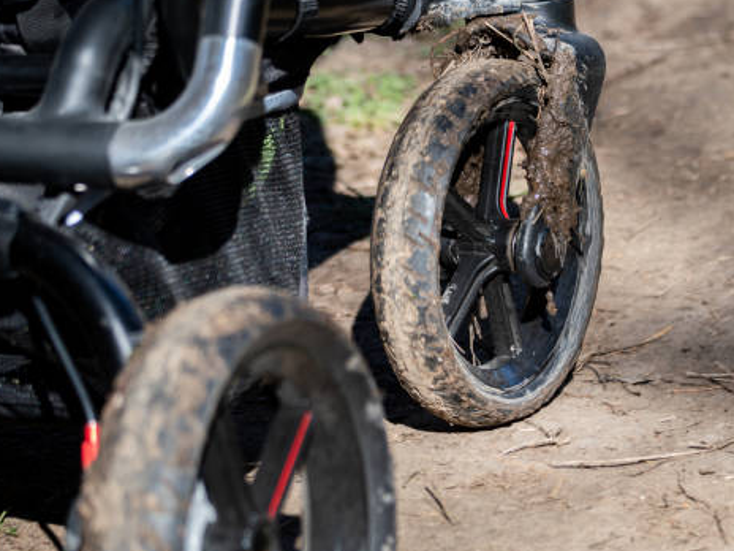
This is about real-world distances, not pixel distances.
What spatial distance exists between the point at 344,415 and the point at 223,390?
0.50 meters

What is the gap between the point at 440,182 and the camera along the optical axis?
5.01 metres

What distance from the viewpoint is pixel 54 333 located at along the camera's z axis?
12.0 ft

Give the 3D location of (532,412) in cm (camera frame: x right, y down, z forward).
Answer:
(37, 31, 568)

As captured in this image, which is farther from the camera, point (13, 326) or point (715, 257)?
point (715, 257)

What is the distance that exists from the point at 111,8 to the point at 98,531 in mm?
1291

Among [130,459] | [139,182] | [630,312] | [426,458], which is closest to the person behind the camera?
[130,459]

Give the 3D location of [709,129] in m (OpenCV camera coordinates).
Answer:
(1.39, -0.59, 10.16)

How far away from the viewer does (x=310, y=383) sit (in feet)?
12.0

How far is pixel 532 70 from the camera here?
5553 millimetres

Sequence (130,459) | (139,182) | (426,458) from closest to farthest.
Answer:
(130,459)
(139,182)
(426,458)

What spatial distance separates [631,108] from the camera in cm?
1086

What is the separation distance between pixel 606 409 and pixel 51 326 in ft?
8.37

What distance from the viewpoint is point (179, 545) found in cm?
305

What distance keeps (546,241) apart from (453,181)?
33 cm

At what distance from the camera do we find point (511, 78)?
5394 millimetres

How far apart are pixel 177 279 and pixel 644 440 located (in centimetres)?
156

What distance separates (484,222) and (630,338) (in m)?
1.29

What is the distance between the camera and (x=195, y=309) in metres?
3.30

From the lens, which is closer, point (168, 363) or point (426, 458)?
point (168, 363)

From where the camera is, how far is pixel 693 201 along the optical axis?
874 centimetres

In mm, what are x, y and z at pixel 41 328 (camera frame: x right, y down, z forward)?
(-516, 84, 3998)
